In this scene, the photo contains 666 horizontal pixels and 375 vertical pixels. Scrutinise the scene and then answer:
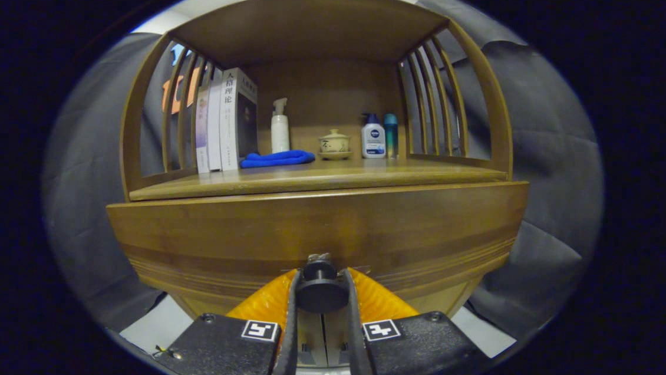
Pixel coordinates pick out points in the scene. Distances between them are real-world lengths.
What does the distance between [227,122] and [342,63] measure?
0.394 metres

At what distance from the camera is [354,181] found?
0.152 metres

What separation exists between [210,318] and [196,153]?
0.398m

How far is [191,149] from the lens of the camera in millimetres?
319

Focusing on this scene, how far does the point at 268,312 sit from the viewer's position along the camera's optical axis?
0.074 m

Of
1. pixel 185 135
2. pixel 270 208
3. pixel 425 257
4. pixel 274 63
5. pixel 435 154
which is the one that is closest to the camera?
pixel 270 208

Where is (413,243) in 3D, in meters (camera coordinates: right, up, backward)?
(0.074, -0.057, -0.154)

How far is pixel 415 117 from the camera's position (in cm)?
45.2

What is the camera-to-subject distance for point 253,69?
432 mm

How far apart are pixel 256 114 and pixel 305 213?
1.502 ft

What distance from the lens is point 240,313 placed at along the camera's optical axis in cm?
6.8

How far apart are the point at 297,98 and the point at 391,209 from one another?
0.470m

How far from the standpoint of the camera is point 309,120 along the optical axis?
488 millimetres

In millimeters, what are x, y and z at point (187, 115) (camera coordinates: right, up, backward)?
(-303, 183, -281)

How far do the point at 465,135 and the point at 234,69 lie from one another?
0.491 metres

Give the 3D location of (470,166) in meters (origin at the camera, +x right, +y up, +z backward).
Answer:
(0.230, 0.044, -0.252)

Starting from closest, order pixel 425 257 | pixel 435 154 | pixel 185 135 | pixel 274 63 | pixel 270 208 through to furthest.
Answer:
pixel 270 208 < pixel 425 257 < pixel 185 135 < pixel 435 154 < pixel 274 63

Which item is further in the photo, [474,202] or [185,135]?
[185,135]

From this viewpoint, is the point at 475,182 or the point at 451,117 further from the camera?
the point at 451,117

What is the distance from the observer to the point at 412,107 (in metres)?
0.451

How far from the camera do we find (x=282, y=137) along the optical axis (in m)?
0.442

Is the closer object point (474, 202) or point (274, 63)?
point (474, 202)

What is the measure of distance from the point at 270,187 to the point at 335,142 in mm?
305
